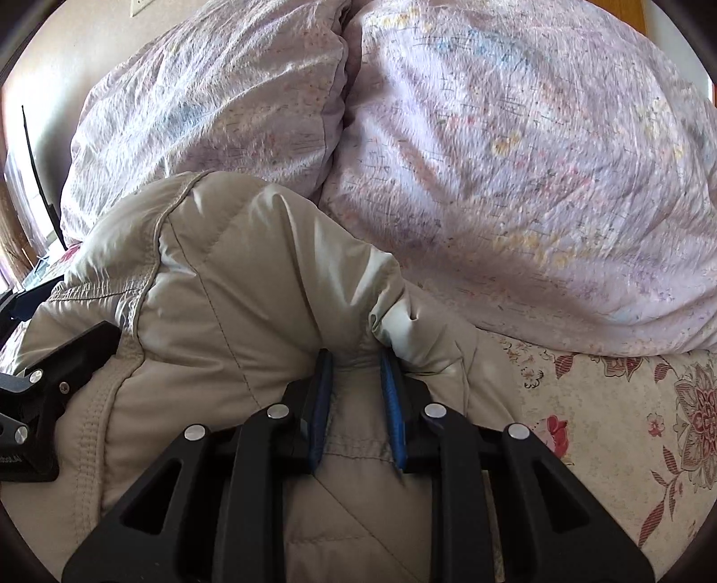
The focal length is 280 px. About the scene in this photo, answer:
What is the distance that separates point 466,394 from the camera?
4.03 inches

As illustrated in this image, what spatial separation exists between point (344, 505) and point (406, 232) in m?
0.150

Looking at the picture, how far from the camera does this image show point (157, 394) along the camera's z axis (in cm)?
8.2

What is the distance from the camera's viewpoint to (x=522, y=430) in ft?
0.209

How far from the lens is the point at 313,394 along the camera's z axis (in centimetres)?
8.6

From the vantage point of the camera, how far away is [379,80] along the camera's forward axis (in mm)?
165

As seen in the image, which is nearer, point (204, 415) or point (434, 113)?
point (204, 415)

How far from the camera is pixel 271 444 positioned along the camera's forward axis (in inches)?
2.47

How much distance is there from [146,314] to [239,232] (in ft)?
0.189

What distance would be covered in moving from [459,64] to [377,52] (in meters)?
0.068

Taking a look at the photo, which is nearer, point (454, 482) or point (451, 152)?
point (454, 482)

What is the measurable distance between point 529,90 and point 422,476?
0.209m

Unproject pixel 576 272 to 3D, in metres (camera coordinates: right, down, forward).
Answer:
(0.148, -0.012, 0.147)

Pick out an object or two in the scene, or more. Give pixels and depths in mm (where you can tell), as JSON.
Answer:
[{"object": "pillows", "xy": [516, 180], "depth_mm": 143}, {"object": "bright window strip", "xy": [18, 189]}]

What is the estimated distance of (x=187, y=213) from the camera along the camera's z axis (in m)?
0.116

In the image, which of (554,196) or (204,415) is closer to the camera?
(204,415)

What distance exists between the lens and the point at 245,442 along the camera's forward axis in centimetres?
6.1

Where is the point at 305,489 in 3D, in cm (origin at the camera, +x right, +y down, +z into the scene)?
(-1.6, 5.9, 6.6)
